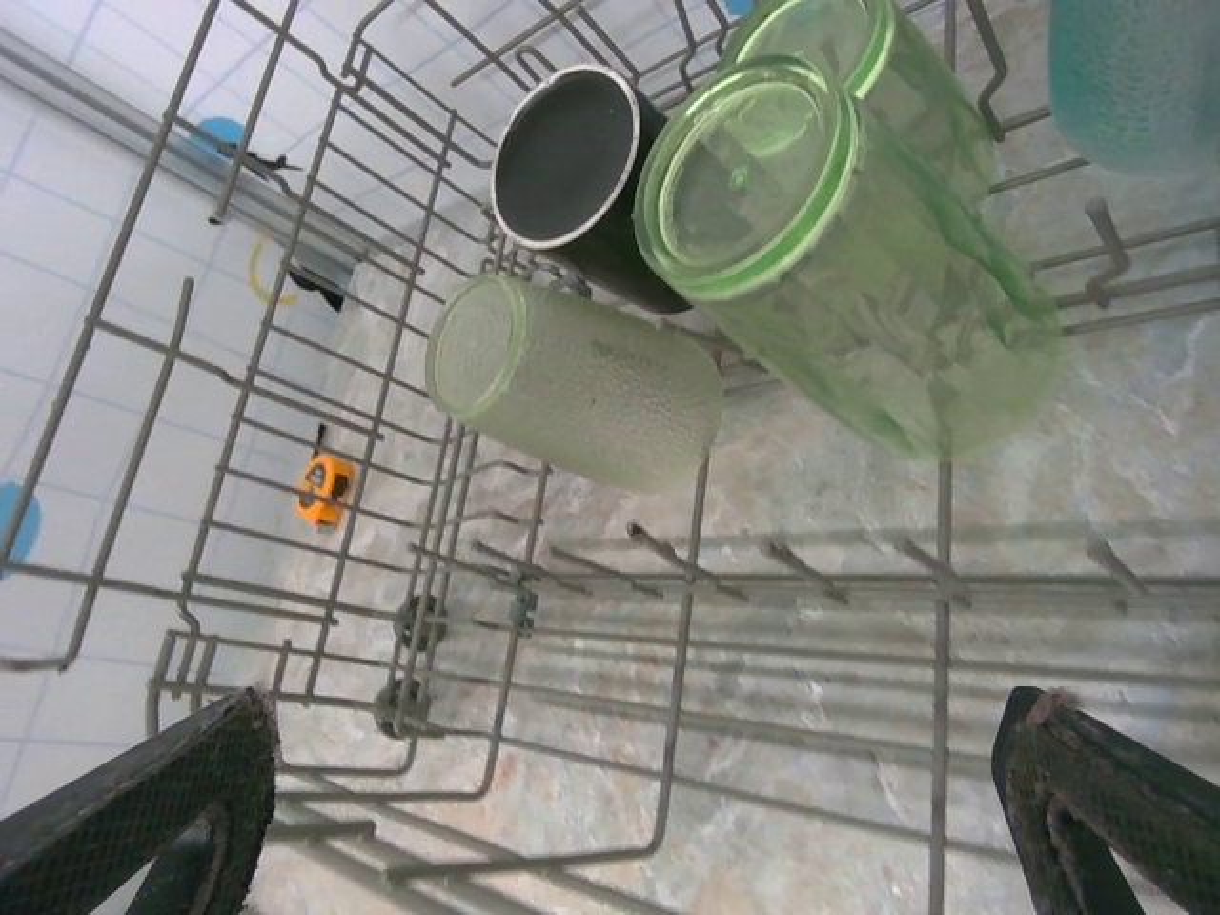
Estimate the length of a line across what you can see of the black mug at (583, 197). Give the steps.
Physical size ≈ 8.9 cm
Edge pixels: (566, 69), (594, 280)
Size in pixels = √((594 − 566)² + (280 − 69)²) = 213 px
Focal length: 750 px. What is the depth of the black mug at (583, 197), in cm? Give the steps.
Distance from the camera = focal length × physical size / size in pixels = 750 × 8.9 / 213 = 31.3 cm
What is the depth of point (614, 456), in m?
0.32
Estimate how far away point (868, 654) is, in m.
0.29
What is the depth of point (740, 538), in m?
0.36
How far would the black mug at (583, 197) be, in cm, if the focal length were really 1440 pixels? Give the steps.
Distance from the camera = focal length × physical size / size in pixels = 1440 × 8.9 / 213 = 60.2 cm
